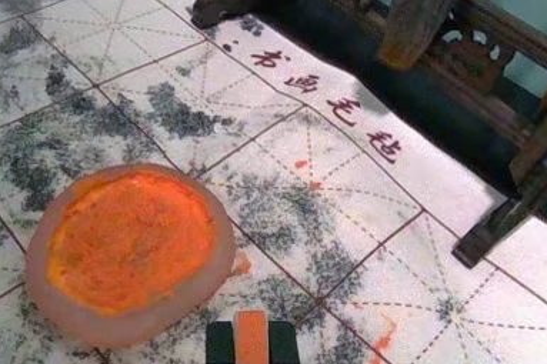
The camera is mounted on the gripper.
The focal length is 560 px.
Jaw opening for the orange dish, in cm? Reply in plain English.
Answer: Maybe 10.0cm.
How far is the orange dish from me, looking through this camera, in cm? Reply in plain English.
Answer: Depth: 27.9cm.
